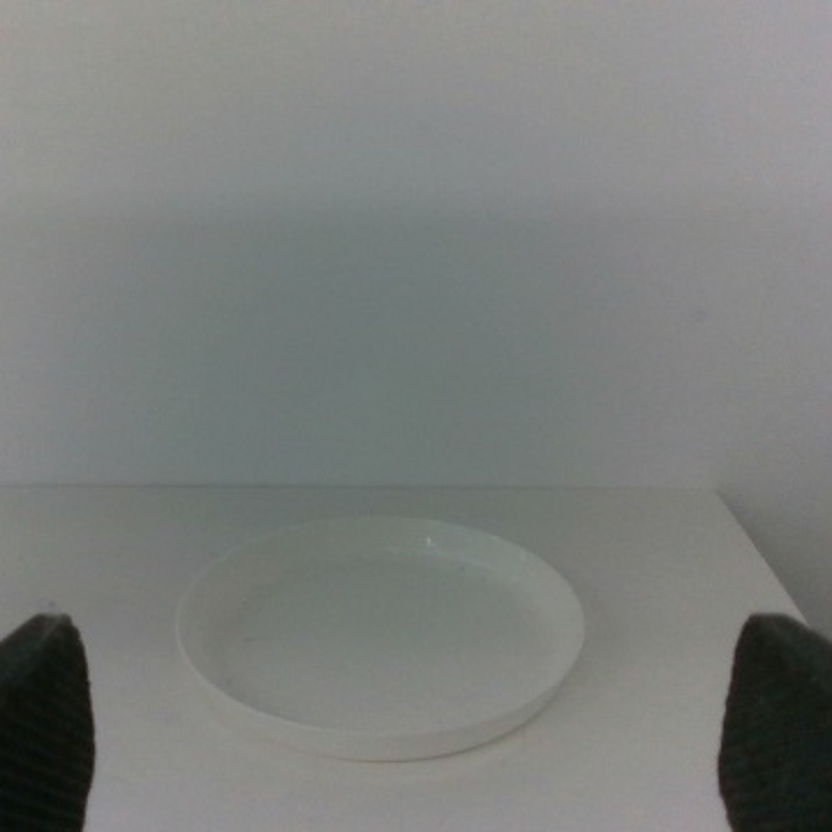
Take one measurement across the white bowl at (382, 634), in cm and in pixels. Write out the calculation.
Real size ≈ 18.4 cm
Edge pixels: (179, 640), (583, 640)
Apparent size = 583 − 179 = 404 px
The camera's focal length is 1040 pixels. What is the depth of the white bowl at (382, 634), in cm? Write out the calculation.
Depth = focal length × real size ÷ apparent size = 1040 × 18.4 ÷ 404 = 47.4 cm
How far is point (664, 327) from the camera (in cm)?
61.9
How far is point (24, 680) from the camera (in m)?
0.10
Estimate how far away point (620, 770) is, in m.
0.41
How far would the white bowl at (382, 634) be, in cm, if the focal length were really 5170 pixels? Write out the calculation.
Depth = focal length × real size ÷ apparent size = 5170 × 18.4 ÷ 404 = 235.5 cm
